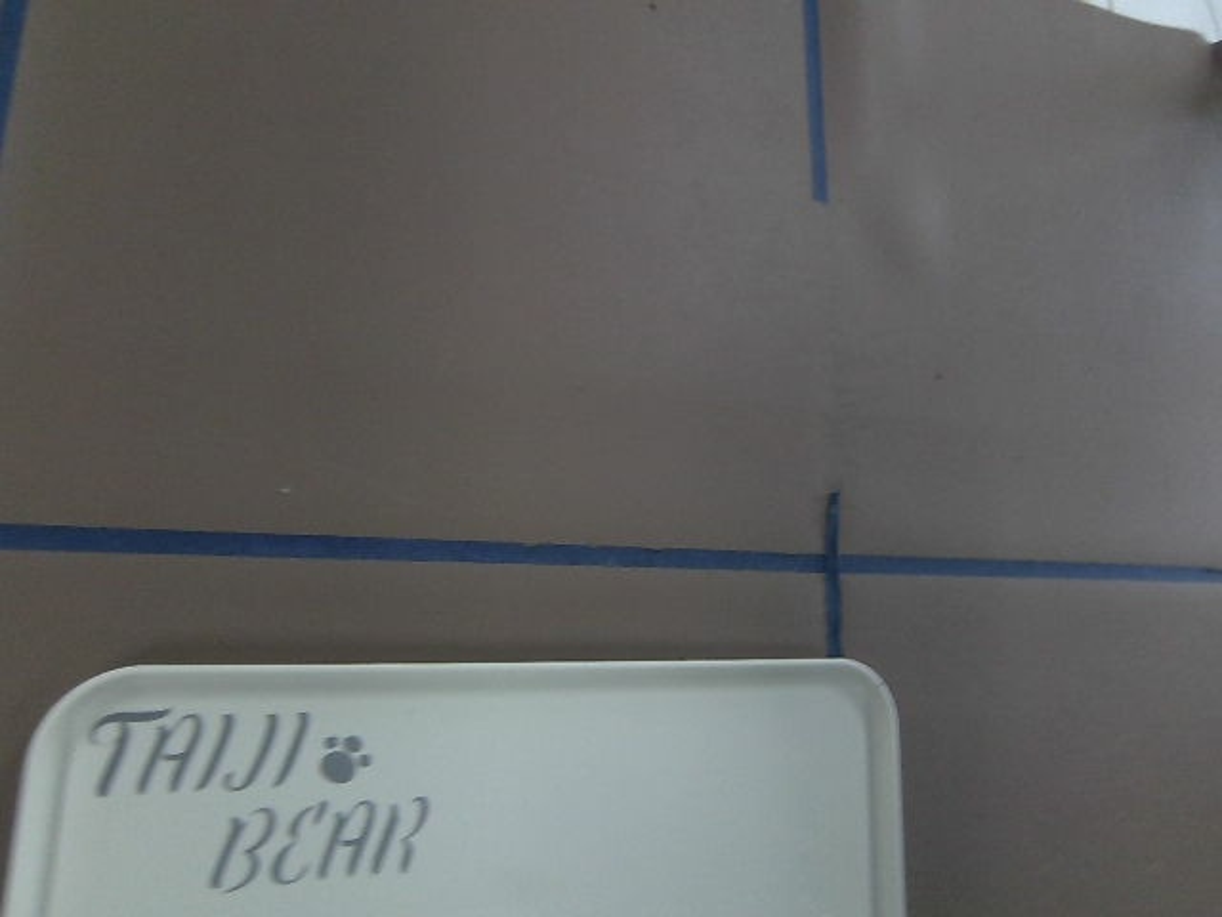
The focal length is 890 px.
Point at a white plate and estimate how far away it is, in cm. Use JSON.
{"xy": [520, 788], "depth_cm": 38.7}
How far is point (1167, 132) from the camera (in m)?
0.634
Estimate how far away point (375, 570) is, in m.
0.384
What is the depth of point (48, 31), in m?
0.377
